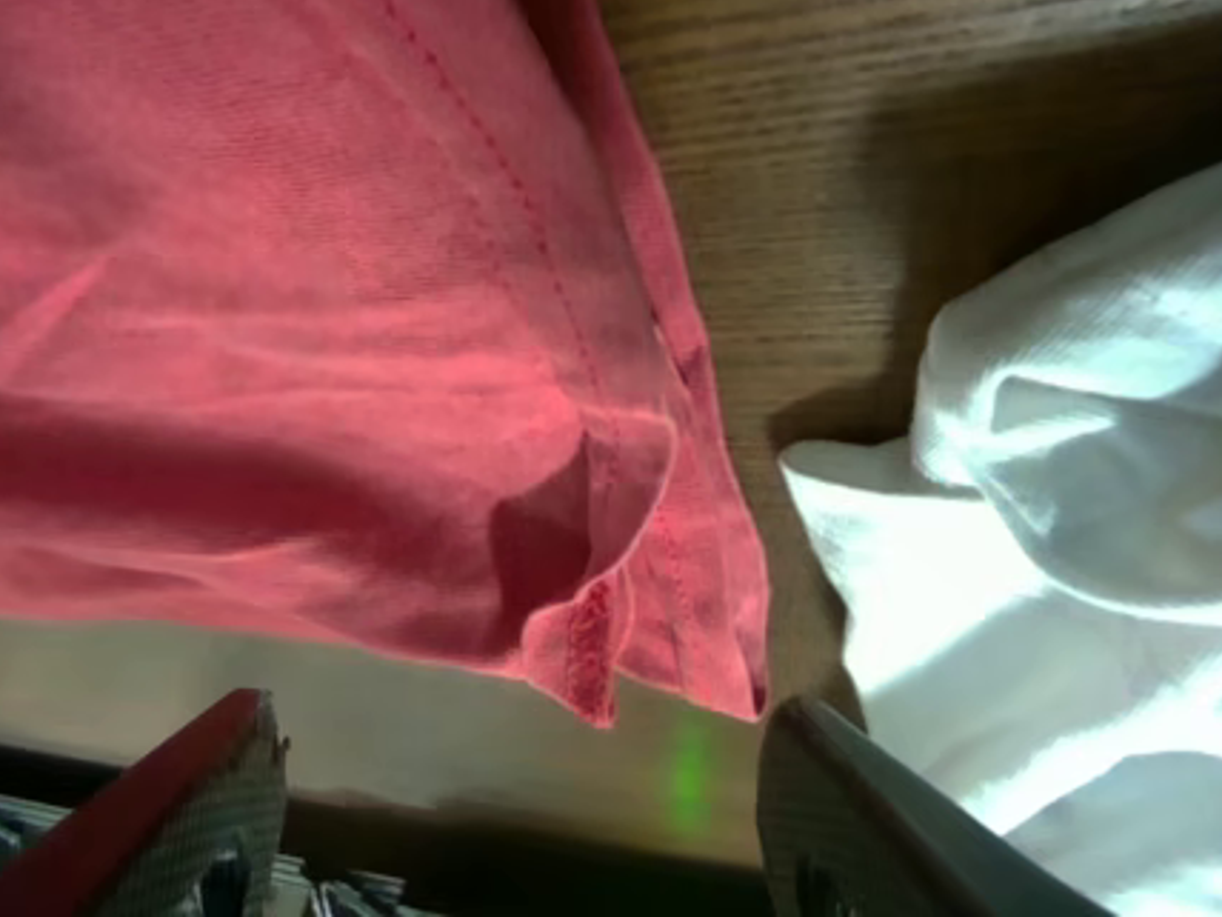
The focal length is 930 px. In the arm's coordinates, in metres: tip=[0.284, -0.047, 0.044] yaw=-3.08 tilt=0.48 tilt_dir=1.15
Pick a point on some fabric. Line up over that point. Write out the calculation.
Fabric: pixel (1134, 547)
Where the gripper would land: (599, 425)
Gap right in the image ~ 0.058 m
Gap up in the image ~ 0.013 m (measured in the arm's xy plane; from this camera angle, the point appears below the landing spot)
Image right, in the arm's axes = (cos(yaw), sin(yaw)) = (cos(-3.08), sin(-3.08)) = (-0.998, -0.062)
Image up, in the arm's axes = (-sin(yaw), cos(yaw)) = (0.062, -0.998)
Move = gap right * image right + gap up * image up = 0.058 * (-0.998, -0.062) + 0.013 * (0.062, -0.998) = (-0.057, -0.017) m
Goal = tip + move = (0.284, -0.047) + (-0.057, -0.017) = (0.227, -0.064) m
Length of the move = sqrt((-0.057)**2 + (-0.017)**2) = 0.059 m
Lined up already (within 0.02 m)? 0.059 >= 0.02, so no
